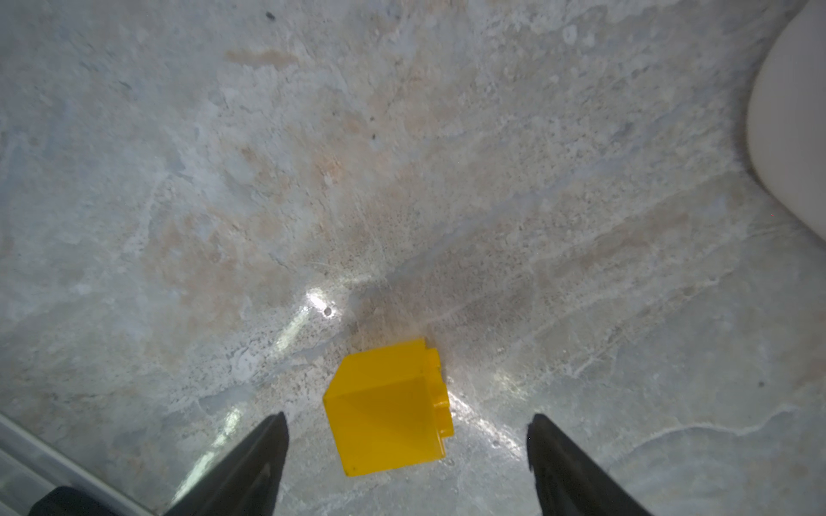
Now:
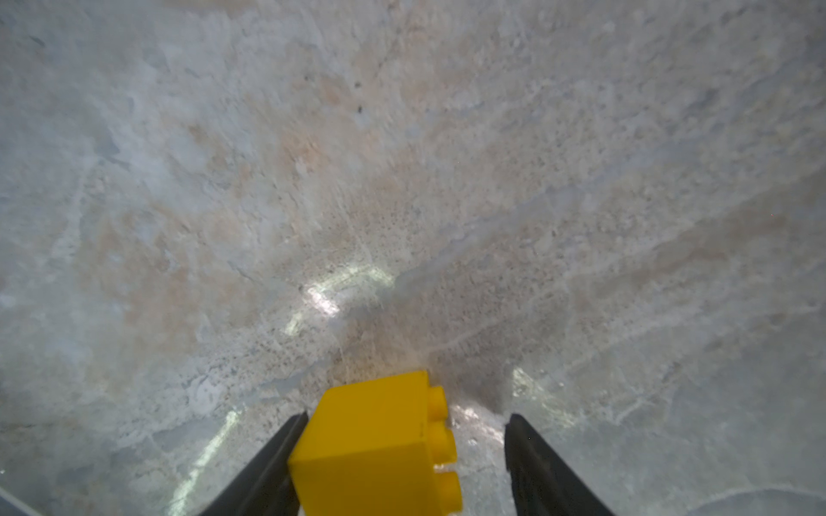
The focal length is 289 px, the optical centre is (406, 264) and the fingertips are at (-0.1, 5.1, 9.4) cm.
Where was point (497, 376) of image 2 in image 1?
[481, 341]
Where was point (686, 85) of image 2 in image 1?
[611, 119]
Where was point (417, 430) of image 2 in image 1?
[418, 369]
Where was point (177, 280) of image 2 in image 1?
[226, 269]
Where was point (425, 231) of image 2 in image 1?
[423, 227]
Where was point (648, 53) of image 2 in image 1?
[583, 97]
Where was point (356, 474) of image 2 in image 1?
[376, 404]
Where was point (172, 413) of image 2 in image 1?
[216, 380]
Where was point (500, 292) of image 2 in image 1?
[482, 274]
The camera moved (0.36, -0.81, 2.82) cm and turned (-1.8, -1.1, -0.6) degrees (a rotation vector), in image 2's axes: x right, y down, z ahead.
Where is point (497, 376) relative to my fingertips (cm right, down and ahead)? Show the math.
Match in image 1: (481, 341)
Lens distortion: small
With the camera's turn undone = (481, 341) rotated by (1.8, 1.1, 0.6) degrees = (486, 333)
Disparity in y = 333 - 376 = -43 px
Pixels from centre = 333 - 264 = 69 px
Depth = (focal length * move down - pixels from centre * move ahead) / disparity = (289 * (-0.81) - 69 * 2.82) / (-43) = (-234.09 - 194.58) / (-43) = -428.67 / (-43) = 10.0 cm
Right of the camera ~ 3.2 cm
Down from the camera ~ 3.6 cm
From the fingertips = (right, down, depth) - fingertips = (3.2, 3.6, 10.0) - (-0.1, 5.1, 9.4) = (3.3, -1.5, 0.6) cm
Between the fingers? maybe
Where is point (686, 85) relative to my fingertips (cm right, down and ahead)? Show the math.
Match in image 1: (611, 119)
Lens distortion: small
With the camera's turn undone = (611, 119) rotated by (1.8, 1.1, 0.6) degrees = (625, 108)
Disparity in x = 625 - 686 = -61 px
Pixels from centre = 625 - 406 = 219 px
Depth = (focal length * move right - pixels from centre * move ahead) / disparity = (289 * 0.36 - 219 * 2.82) / (-61) = (104.04 - 617.58) / (-61) = -513.54 / (-61) = 8.4 cm
Right of the camera ~ 8.2 cm
Down from the camera ~ -4.9 cm
From the fingertips = (right, down, depth) - fingertips = (8.2, -4.9, 8.4) - (-0.1, 5.1, 9.4) = (8.3, -10.0, -1.0) cm
Between the fingers? no
